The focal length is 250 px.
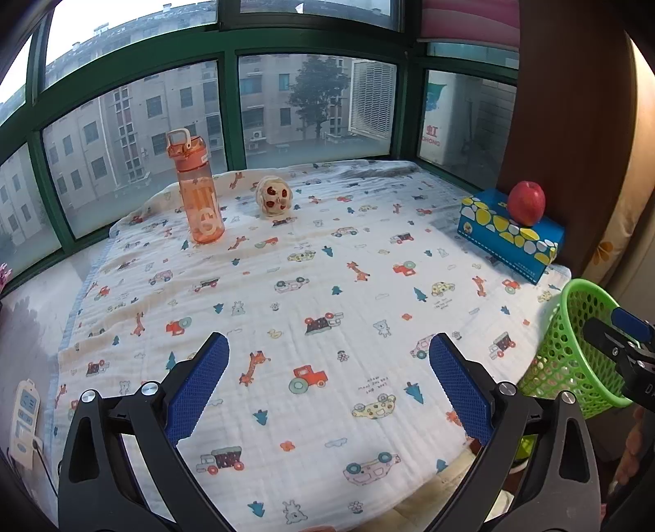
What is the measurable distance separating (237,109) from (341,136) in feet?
1.21

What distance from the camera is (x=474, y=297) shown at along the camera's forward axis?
36.1 centimetres

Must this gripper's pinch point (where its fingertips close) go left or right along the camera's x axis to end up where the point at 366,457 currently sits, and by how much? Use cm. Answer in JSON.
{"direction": "right", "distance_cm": 3.6}

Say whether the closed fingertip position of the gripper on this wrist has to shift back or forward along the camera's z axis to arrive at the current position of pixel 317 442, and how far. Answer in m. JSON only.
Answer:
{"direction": "forward", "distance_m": 0.078}

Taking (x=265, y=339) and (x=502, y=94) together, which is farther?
(x=502, y=94)

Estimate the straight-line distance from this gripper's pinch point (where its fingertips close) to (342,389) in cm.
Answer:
16.6

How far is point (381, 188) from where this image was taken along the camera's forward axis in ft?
2.23

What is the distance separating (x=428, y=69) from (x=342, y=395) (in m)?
1.00

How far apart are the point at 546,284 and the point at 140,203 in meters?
1.03

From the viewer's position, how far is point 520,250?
0.38m

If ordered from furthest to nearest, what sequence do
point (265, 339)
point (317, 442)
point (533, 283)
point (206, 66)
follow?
point (206, 66) → point (533, 283) → point (265, 339) → point (317, 442)

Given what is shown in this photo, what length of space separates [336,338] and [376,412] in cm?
11.0

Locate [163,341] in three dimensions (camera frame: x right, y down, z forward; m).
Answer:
(-0.238, 0.110, 0.293)

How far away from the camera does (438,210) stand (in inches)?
23.36

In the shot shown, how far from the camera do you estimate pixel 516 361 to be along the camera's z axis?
25.7 centimetres

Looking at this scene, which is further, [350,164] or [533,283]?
[350,164]

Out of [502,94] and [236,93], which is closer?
[236,93]

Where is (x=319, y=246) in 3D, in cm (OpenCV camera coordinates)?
(-1.9, -3.4, 46.9)

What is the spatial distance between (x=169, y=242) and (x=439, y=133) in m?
1.13

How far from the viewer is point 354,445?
204 millimetres

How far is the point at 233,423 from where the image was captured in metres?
0.22

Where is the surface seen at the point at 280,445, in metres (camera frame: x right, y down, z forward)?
(-0.050, 0.183, 0.204)

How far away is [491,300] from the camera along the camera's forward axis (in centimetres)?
35.0

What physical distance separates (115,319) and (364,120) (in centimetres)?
90.7

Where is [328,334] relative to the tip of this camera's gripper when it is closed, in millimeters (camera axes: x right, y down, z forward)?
(-2, 56, 188)

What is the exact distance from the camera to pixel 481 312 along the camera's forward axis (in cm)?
33.4

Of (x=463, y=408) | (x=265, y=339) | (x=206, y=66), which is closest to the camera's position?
(x=463, y=408)
